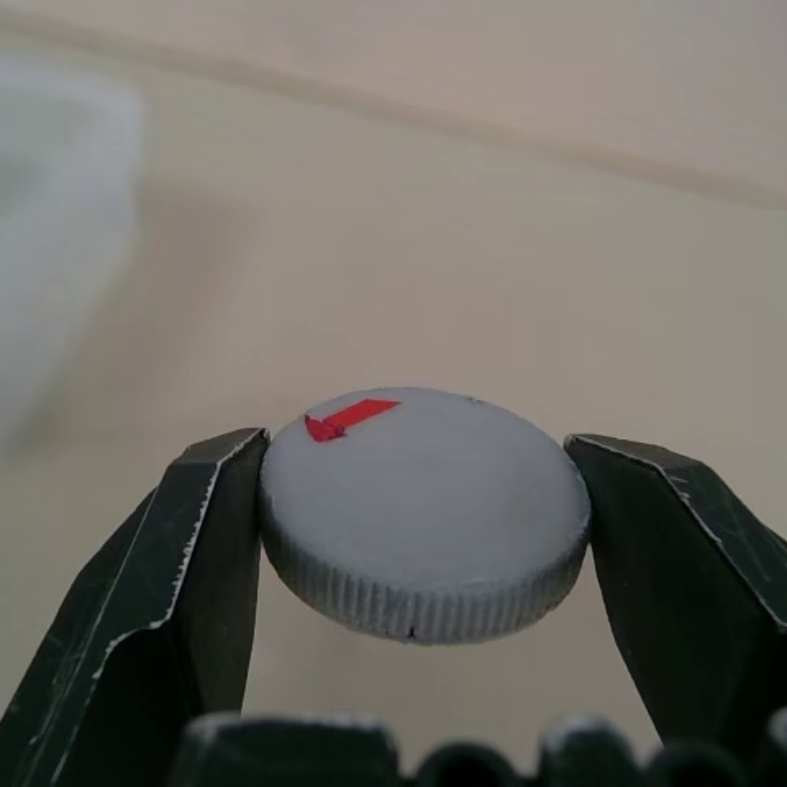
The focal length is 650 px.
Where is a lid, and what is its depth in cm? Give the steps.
Pixel: (425, 509)
Opposite edges: (262, 483), (584, 551)
Size in the image = sqrt((584 - 262)**2 + (551 - 483)**2) = 329 px
Physical size ~ 4.4 cm
Depth = focal length * physical size / size in the image = 650 * 4.4 / 329 = 8.7 cm
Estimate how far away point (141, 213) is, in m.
0.217
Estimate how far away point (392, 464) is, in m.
0.093
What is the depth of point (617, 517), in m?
0.087
